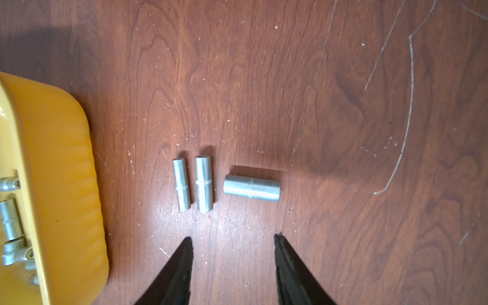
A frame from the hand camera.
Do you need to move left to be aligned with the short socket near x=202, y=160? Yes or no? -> yes
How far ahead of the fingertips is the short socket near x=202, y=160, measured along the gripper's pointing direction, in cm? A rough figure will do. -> approx. 7 cm
